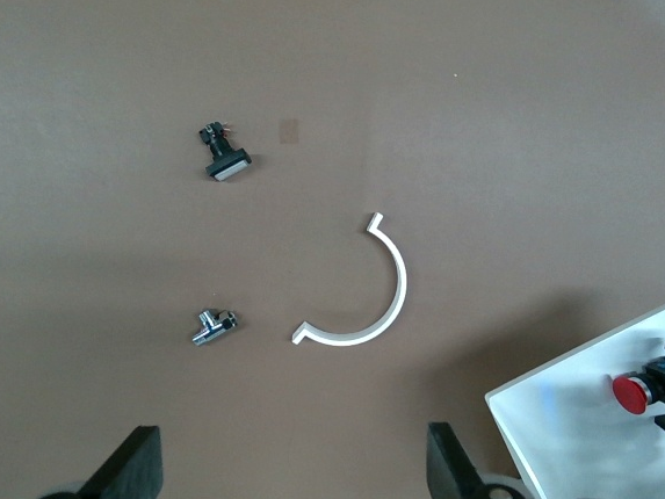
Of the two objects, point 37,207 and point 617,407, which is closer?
point 617,407

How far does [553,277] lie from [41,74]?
0.681 meters

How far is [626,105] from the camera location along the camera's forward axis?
570 mm

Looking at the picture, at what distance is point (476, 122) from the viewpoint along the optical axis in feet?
1.845

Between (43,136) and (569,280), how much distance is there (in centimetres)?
68.5

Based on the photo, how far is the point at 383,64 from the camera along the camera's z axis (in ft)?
1.799

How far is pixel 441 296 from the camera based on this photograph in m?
0.585

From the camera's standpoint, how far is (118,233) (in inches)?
21.75

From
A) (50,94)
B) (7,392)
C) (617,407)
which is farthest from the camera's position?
(7,392)

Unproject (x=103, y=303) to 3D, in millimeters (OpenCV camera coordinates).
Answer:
(-290, 69, 561)

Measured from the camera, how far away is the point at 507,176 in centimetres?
57.2

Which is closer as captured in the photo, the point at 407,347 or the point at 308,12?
the point at 308,12

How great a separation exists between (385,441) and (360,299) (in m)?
0.201

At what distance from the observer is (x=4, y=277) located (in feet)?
1.805

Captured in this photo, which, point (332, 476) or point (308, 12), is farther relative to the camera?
point (332, 476)

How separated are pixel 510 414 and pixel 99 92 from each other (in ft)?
1.923

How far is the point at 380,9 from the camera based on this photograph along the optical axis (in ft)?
1.775

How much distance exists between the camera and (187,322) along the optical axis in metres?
0.570

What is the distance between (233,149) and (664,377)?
0.520m

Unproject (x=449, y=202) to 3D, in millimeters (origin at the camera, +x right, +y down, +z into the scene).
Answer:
(148, -59, 572)

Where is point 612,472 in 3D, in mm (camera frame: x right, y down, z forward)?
(298, 238, 472)

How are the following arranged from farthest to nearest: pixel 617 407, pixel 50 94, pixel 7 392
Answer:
pixel 7 392, pixel 50 94, pixel 617 407

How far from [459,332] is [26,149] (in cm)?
58.6
